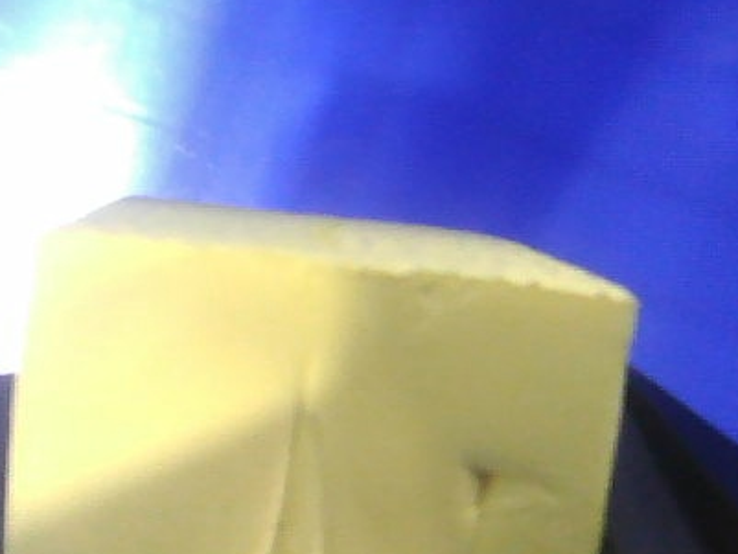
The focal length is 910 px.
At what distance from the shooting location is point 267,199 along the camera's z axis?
0.219m

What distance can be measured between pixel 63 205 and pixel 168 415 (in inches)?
5.75

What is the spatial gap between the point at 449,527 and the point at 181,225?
3.8 centimetres

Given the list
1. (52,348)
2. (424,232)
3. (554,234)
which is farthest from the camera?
(554,234)

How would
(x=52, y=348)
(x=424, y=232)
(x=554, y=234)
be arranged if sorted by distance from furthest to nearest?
(x=554, y=234), (x=424, y=232), (x=52, y=348)

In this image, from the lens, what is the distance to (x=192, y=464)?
0.268 ft

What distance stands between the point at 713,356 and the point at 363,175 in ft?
0.306

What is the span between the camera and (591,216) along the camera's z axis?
0.743 ft

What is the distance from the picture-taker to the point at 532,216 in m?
0.224

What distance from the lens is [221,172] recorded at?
0.219 meters

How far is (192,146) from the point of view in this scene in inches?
8.63

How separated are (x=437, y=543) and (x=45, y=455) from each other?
0.036 m

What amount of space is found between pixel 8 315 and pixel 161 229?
5.90 inches

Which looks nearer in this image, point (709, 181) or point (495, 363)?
point (495, 363)

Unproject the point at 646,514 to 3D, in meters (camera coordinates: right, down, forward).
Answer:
(0.025, 0.021, 0.087)

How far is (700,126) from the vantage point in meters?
0.230

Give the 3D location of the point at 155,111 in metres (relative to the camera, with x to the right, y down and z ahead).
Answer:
(-0.053, -0.041, 0.219)

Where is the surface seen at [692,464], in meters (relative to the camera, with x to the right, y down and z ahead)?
(0.031, 0.018, 0.093)

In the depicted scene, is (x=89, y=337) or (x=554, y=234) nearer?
(x=89, y=337)

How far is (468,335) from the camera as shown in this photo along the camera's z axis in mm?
84

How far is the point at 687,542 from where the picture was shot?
0.084 metres

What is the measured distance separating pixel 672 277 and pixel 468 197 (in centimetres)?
5.2

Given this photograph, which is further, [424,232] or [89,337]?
[424,232]
